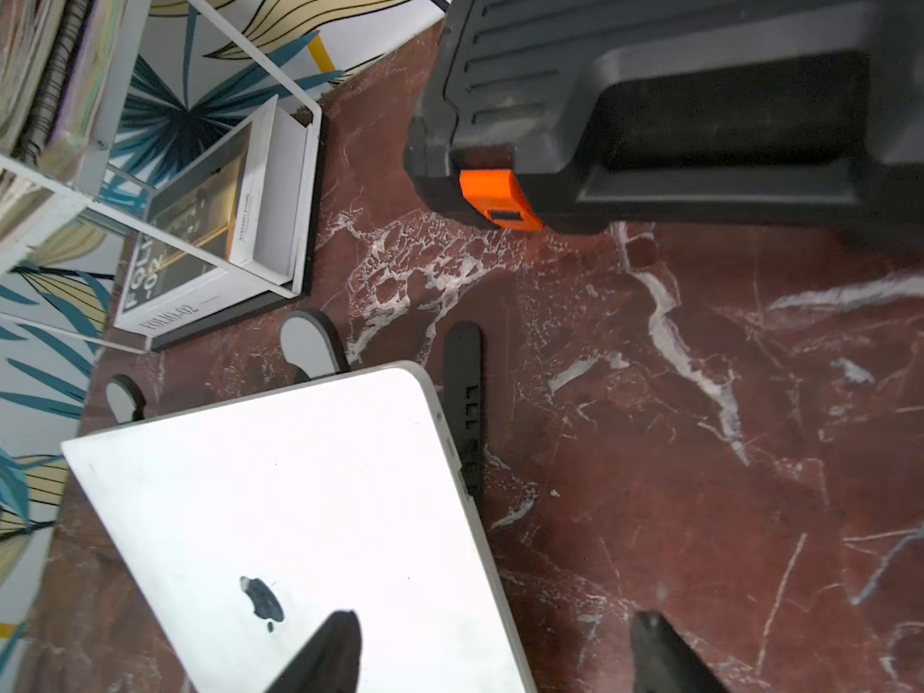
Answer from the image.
Question: Tell me the gap between the fingertips and the tool case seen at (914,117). (Unit: mm) Number only.
Answer: 198

